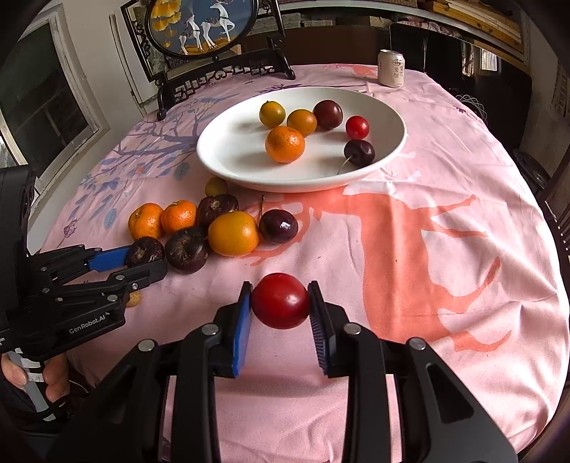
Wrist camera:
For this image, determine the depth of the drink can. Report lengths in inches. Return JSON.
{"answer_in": 13.3}
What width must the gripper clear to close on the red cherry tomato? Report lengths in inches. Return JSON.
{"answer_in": 1.2}
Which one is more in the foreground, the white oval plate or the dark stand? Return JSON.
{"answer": "white oval plate"}
